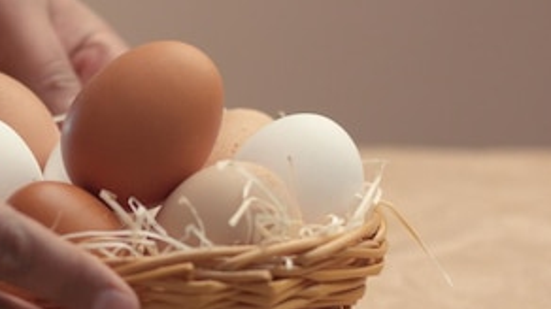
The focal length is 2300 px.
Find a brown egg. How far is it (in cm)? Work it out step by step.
Pixel: (144, 121)
Opposite edges: (78, 185), (212, 61)
Apparent size = sqrt((212 - 78)**2 + (185 - 61)**2) = 183 px
Actual size ~ 5.8 cm
Distance = focal length * actual size / apparent size = 2300 * 5.8 / 183 = 72.9 cm
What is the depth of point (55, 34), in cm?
94.1
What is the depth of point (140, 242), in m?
0.701
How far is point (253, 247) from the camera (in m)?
0.681
